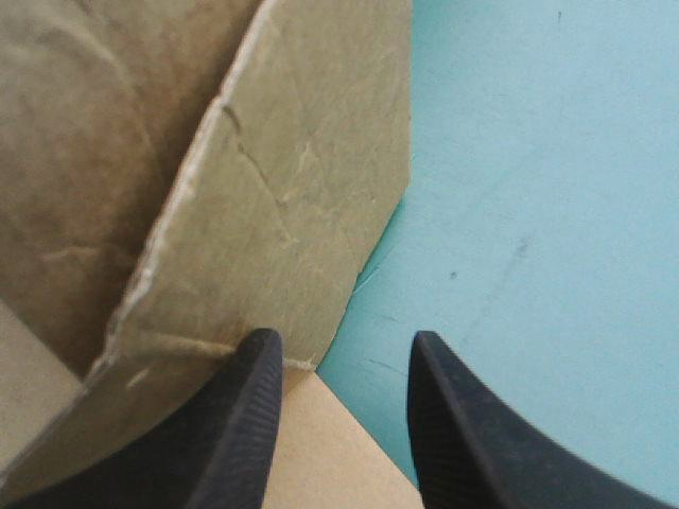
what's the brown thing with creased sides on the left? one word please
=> box
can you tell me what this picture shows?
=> a close-up of an open brown cardboard box on a pale teal surface, with two dark gripper fingers at the bottom edge.
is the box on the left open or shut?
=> it's open, with its flap sticking out.
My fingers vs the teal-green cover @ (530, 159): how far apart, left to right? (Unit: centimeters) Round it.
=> Looks like 10 cm to the right.
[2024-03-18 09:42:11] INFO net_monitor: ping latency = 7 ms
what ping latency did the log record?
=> the log recorded a ping latency of 7 ms.
